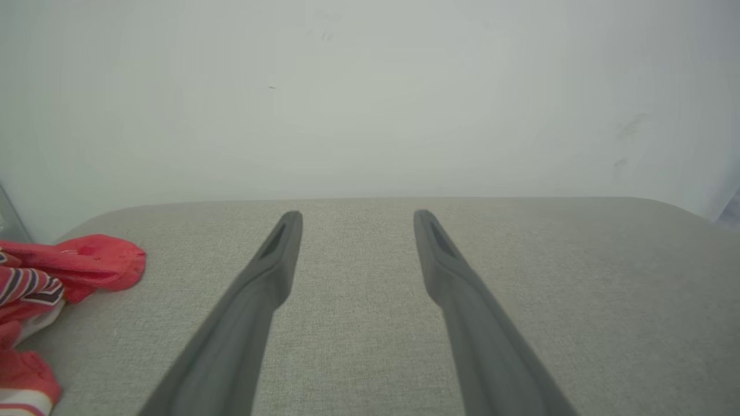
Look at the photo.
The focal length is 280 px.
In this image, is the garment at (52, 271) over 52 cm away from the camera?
no
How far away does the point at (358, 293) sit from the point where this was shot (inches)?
11.2 in
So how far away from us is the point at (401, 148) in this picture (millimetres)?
626 mm
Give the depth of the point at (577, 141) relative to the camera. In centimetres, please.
66.8 cm
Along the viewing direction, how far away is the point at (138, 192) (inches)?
23.8 in
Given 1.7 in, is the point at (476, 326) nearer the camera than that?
no
